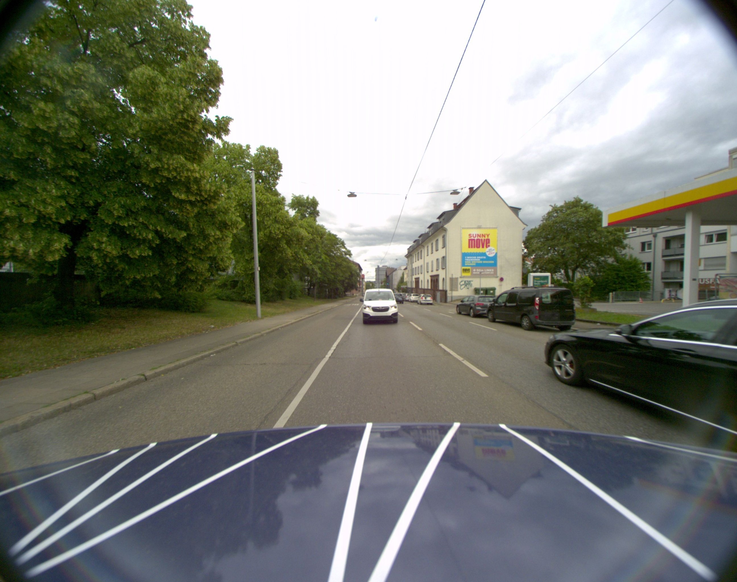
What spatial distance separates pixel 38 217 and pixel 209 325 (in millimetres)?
6747

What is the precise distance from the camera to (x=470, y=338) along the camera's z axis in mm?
8475

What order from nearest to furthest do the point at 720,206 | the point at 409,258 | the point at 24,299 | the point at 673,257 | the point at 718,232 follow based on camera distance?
the point at 24,299 → the point at 720,206 → the point at 718,232 → the point at 673,257 → the point at 409,258

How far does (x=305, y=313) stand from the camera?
67.0 feet

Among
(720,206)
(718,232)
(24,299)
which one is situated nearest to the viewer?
(24,299)

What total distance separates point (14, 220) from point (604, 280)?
149 feet

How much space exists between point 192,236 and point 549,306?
1282 centimetres

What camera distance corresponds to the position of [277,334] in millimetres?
10870

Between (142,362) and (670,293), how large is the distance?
1426 inches

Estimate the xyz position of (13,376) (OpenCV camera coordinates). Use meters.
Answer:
(-6.51, 1.51, 4.72)

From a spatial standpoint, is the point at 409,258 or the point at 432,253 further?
the point at 409,258

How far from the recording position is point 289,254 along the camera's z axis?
18.1m

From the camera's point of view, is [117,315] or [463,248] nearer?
[117,315]

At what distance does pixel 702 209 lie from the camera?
11.5m

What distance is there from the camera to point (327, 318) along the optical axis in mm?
17604

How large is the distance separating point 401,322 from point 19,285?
14382mm

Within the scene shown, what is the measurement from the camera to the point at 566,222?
121ft

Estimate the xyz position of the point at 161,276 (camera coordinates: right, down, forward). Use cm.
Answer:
(-685, -55, 850)

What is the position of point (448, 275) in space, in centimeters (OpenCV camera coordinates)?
(1081, -258, 3578)

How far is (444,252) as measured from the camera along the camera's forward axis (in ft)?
123

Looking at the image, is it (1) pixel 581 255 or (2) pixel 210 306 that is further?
(1) pixel 581 255

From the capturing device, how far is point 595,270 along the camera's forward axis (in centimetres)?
3704

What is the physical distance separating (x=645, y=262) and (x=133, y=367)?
5069cm
